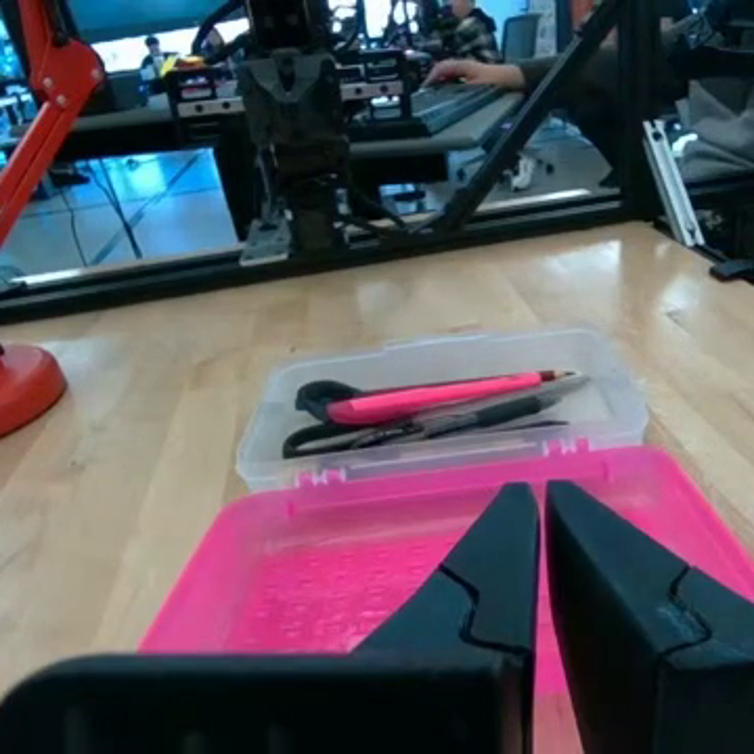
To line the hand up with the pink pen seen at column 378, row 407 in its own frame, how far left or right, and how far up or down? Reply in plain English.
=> The gripper should go 6.5 cm to the left and 9.3 cm down.
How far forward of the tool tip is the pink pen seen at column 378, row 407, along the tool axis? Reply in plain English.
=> 27.3 cm from the fingertips.
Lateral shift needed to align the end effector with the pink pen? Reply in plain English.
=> 6.5 cm to the left, roughly.
